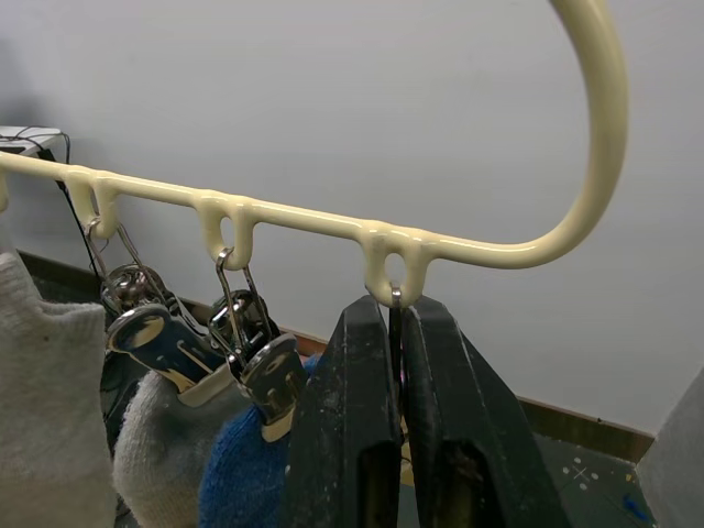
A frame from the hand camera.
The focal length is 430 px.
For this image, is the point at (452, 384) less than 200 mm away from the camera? Yes
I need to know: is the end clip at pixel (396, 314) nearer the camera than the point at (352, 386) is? No
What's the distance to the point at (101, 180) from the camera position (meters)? 0.108 m
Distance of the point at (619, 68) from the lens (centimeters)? 6.9 cm
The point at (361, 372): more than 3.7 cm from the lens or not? Yes
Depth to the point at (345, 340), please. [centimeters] 7.8 cm
